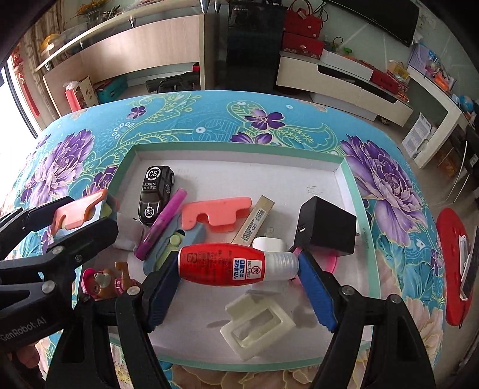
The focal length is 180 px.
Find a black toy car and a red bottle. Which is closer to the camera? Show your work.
Black toy car: at (153, 191), depth ≈ 17.5 cm
Red bottle: at (221, 263), depth ≈ 10.4 cm
Comparison: 10.4 < 17.5
Closer: red bottle
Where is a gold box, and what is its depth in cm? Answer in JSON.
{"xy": [254, 221], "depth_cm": 17.0}
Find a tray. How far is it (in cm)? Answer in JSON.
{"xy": [239, 147], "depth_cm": 21.7}
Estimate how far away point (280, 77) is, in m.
0.992
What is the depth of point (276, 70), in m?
0.932
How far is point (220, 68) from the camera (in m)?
1.089
